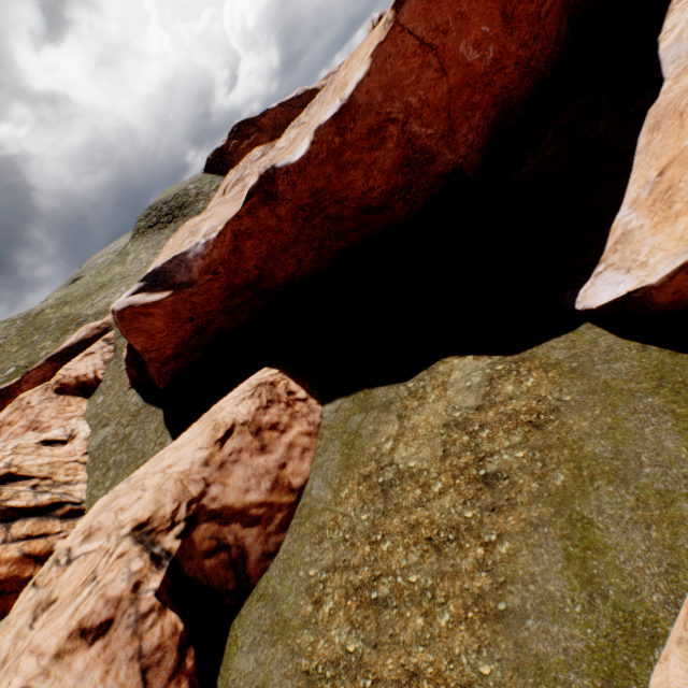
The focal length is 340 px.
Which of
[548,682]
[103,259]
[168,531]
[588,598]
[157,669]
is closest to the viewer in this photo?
[548,682]

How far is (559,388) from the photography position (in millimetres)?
10008

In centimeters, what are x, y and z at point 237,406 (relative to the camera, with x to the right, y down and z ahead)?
(-426, 251, 1370)

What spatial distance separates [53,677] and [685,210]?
19.5 meters

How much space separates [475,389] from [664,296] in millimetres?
5407

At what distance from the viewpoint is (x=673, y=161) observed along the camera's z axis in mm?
9828

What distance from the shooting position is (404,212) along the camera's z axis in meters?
19.1

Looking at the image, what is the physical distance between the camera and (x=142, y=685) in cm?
820

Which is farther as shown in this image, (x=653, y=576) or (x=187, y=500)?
(x=187, y=500)

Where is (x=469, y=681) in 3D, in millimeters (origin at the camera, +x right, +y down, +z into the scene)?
(2566, 6904, 7047)

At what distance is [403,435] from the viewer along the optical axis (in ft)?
37.8

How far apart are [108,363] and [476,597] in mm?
31521

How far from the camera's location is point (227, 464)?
1215cm

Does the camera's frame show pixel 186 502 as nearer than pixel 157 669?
No

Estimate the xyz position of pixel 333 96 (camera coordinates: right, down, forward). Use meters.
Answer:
(-0.51, -12.31, 17.09)

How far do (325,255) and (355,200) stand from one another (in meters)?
3.92

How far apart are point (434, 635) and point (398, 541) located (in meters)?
2.14

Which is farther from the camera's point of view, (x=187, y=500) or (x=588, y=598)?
(x=187, y=500)

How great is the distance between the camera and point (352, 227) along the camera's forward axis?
19250mm

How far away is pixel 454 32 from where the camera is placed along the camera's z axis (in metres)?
15.0

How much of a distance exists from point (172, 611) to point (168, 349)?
14430 millimetres

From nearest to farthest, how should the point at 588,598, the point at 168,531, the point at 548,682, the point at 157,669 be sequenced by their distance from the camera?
the point at 548,682 < the point at 588,598 < the point at 157,669 < the point at 168,531

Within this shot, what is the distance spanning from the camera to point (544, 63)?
19.0 meters
